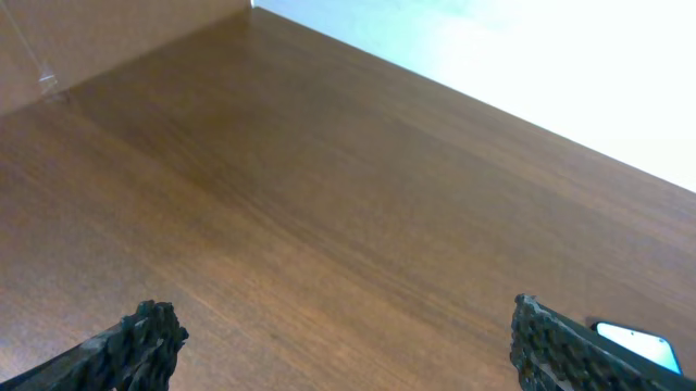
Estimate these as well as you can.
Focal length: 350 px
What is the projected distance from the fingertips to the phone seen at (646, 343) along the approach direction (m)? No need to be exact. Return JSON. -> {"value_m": 0.18}
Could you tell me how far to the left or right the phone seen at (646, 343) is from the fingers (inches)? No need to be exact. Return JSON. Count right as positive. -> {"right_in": 12}
